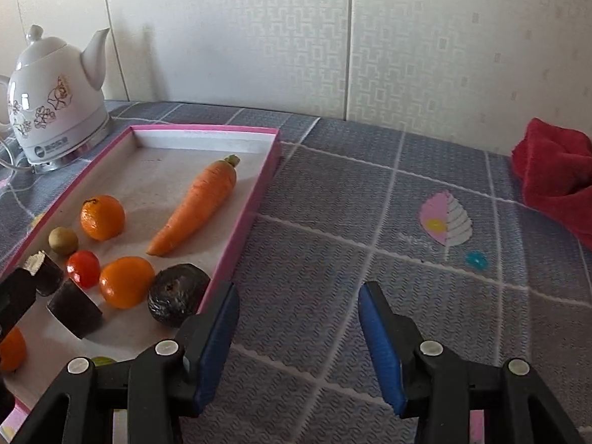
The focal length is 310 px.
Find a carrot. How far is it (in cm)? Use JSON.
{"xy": [213, 184], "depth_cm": 24.1}
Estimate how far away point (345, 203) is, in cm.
25.8
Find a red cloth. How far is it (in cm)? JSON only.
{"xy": [544, 152], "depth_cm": 22.2}
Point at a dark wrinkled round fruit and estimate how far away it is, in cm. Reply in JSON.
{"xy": [177, 289], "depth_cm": 17.1}
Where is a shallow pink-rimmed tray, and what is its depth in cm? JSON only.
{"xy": [149, 166], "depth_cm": 30.6}
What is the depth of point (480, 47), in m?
0.254
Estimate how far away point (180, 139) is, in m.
0.318
